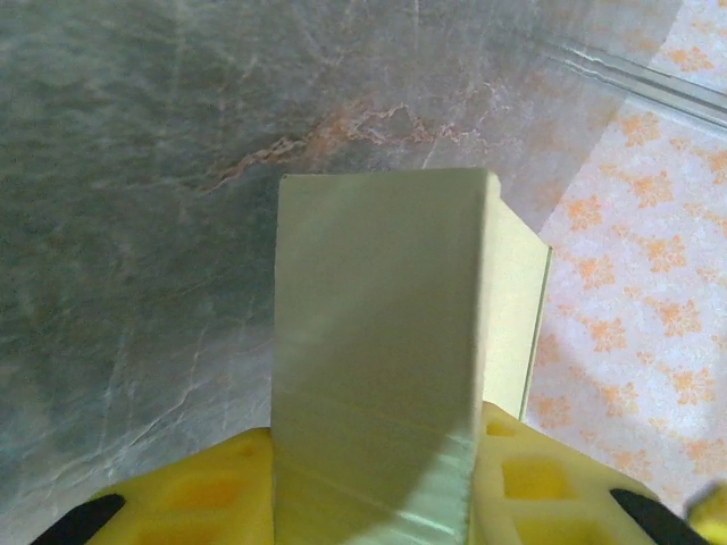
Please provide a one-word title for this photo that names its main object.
Box
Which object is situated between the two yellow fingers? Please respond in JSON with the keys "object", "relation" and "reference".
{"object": "box", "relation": "between", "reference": "yellow fingers"}
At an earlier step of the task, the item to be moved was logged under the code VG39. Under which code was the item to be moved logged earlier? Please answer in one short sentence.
The item was logged under the code VG39.
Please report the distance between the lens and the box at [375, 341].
7.1 centimeters
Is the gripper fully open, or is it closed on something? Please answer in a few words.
Closed on a pale box
